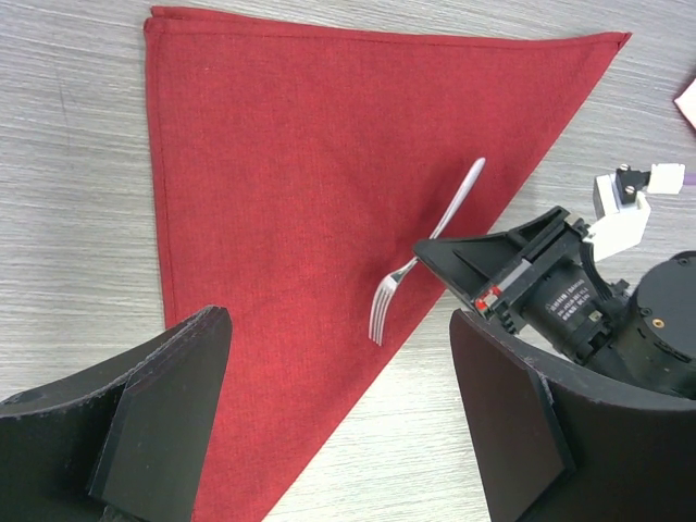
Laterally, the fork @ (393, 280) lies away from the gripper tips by 45 mm right.
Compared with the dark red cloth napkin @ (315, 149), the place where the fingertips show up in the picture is lower.
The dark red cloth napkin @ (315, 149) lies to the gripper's left.
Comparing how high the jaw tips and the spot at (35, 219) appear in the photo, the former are lower.
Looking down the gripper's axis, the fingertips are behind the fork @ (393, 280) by 157 mm.
